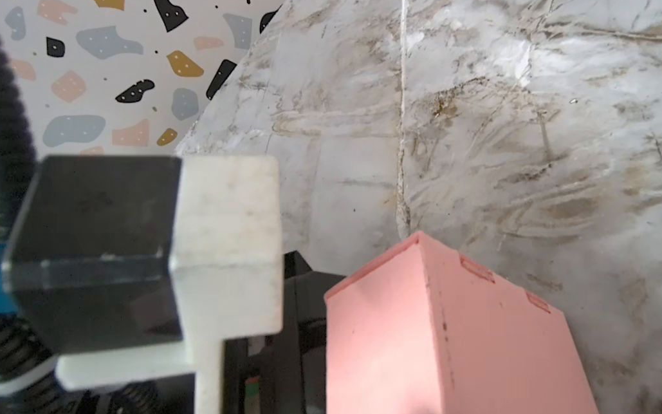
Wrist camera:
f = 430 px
Along the viewing direction, how far away is the pink box near 500,357 in centimetres? Leave out the unit. -> 11.1
How far is the point at 388,327 from where the picture was taken in centimetres? Leave out the unit. -> 10.9
The point at 438,237 or the point at 202,370, farther from camera? -> point at 438,237
Need to know the nearer one: the point at 250,139 or the point at 467,411. -> point at 467,411
Can you estimate how far the pink box near 500,357 is from the point at 331,170 in centimetres? Leave out the unit. -> 23.8
